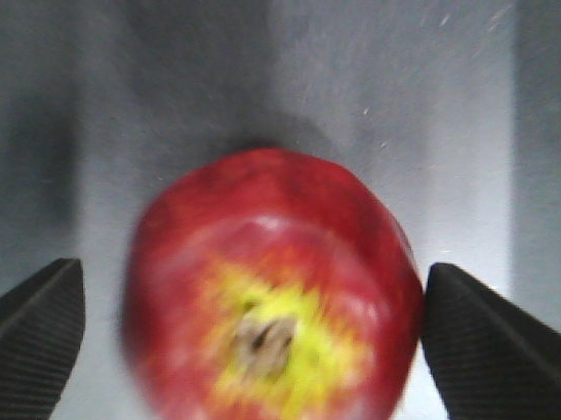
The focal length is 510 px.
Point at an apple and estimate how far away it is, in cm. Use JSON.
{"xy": [273, 300], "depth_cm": 10.2}
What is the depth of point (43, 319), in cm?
9.4
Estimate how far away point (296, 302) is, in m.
0.102
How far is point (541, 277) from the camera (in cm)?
17.9
